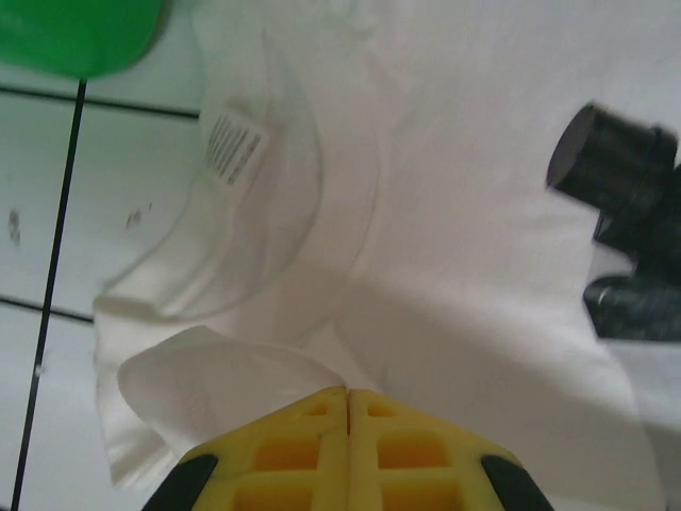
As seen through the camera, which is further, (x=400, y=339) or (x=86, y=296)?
(x=86, y=296)

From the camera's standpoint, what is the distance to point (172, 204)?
187mm

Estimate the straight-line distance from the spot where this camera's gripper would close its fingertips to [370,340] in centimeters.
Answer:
8.1

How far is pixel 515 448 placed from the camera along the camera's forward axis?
16.5cm

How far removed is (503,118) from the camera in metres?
0.165

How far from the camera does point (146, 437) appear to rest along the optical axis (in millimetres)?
179

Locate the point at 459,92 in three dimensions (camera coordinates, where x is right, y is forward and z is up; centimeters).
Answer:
(4.8, 16.8, 6.7)

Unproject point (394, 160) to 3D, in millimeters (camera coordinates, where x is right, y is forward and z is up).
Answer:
(23, 172, 40)

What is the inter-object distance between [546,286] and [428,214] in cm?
5.4

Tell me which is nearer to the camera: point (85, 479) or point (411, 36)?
point (411, 36)

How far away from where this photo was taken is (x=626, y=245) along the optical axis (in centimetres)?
15.8

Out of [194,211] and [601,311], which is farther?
[194,211]

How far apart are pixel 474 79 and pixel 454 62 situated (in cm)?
1.0

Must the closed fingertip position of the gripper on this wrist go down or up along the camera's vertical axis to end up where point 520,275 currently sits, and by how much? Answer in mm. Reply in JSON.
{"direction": "up", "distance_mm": 27}

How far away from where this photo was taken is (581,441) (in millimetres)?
161

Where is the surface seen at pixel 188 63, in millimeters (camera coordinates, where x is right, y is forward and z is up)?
(-67, 186, 87)

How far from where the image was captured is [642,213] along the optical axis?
0.157 metres

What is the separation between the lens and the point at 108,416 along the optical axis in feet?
0.602

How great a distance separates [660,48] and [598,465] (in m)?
0.160

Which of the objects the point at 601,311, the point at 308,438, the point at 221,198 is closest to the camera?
the point at 308,438

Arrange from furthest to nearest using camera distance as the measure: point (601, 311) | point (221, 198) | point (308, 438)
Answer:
point (221, 198)
point (601, 311)
point (308, 438)

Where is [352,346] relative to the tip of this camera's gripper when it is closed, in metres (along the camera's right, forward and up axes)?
(0.005, 0.081, -0.003)

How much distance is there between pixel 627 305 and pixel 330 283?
0.114 metres

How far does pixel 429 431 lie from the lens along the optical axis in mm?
71

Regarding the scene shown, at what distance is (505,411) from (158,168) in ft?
0.590

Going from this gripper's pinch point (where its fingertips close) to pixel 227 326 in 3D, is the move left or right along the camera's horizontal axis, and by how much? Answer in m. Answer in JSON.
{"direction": "left", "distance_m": 0.050}

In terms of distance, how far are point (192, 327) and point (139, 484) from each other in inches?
2.78
